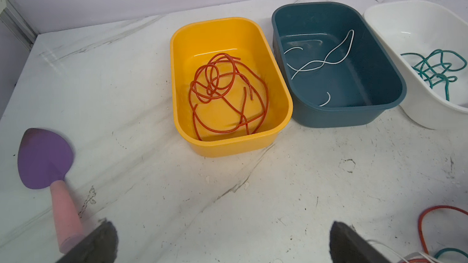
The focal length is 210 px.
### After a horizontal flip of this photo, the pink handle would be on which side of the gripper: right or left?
Right

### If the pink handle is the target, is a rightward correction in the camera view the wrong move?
Yes

